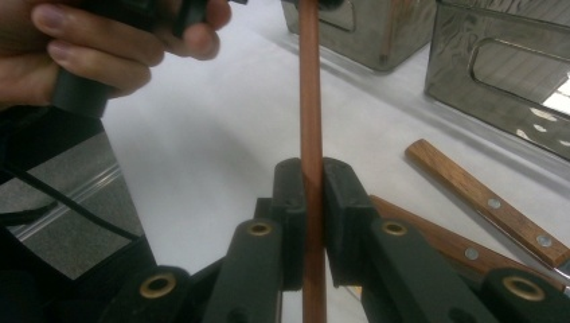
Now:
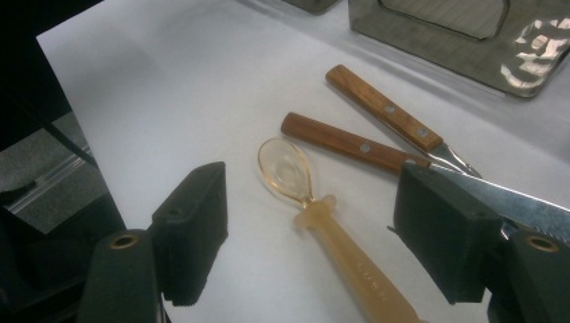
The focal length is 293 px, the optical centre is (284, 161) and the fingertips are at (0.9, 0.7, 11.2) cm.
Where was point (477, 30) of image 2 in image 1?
out of view
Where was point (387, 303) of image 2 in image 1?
out of view
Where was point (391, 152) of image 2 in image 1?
[508, 264]
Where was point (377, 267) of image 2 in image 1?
out of view
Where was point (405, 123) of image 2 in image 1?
[518, 225]
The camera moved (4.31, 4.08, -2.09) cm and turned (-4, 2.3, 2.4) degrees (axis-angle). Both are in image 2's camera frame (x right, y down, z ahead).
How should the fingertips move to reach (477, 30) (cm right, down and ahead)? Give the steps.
Match in image 1: out of view, so can't triangulate
Depth by eye ~ 17.2 cm
Right of the camera ~ 11.5 cm
Down from the camera ~ -7.8 cm
From the fingertips = (right, down, depth) - fingertips = (11.5, -7.8, 17.2) - (0.9, 0.7, 11.2) = (10.6, -8.5, 6.0) cm
Between the fingers? no
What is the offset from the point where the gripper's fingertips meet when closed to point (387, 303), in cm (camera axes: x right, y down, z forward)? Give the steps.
Match in image 1: out of view, so can't triangulate
Depth by eye ~ 13.0 cm
Right of the camera = (x - centre x) * depth / focal length = (387 - 284) * 13.0 / 293 = 4.6 cm
Down from the camera = (y - centre y) * depth / focal length = (303 - 161) * 13.0 / 293 = 6.3 cm
From the fingertips = (right, down, depth) - fingertips = (4.6, 6.3, 13.0) - (0.9, 0.7, 11.2) = (3.7, 5.6, 1.8) cm
Between the fingers? no
